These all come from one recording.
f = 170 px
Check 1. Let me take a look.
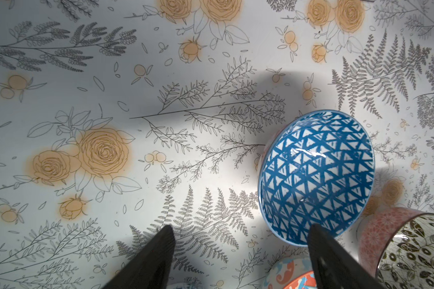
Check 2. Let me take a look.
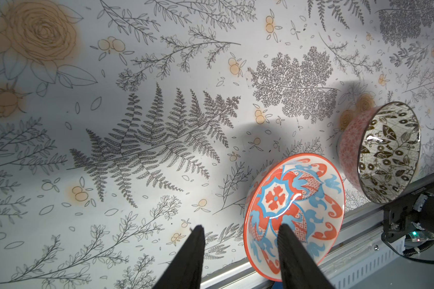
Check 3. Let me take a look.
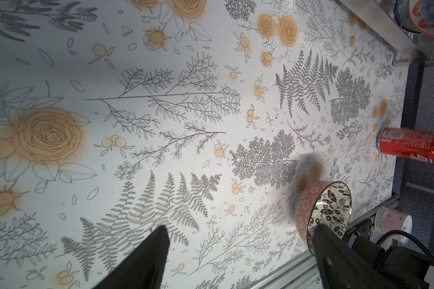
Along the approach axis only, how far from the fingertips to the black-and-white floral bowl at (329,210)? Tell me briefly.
The black-and-white floral bowl at (329,210): 6.6 inches.
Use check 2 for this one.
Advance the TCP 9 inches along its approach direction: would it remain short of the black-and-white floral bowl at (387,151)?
No
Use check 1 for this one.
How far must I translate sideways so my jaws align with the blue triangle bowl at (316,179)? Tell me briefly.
Just about 3.5 inches right.
